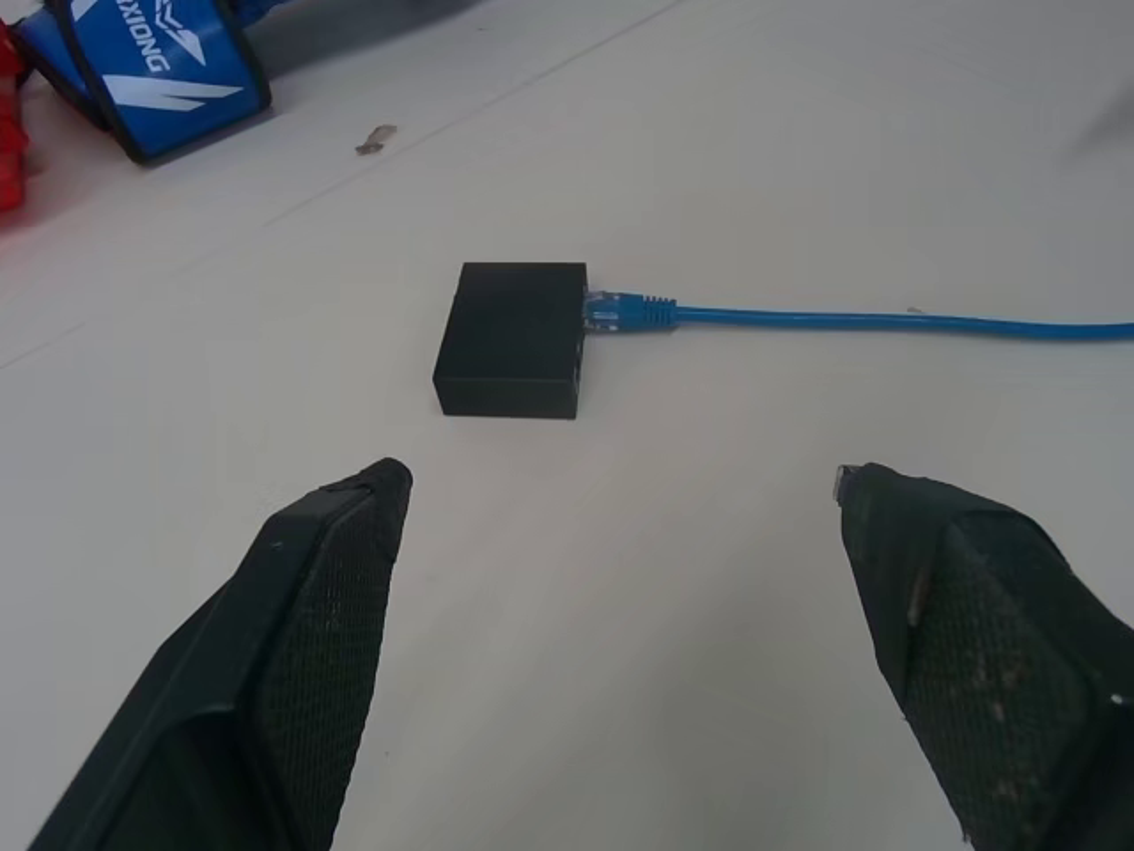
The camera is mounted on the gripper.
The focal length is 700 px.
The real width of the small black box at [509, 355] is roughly 5 centimetres.
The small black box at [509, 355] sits 22 centimetres from the camera.
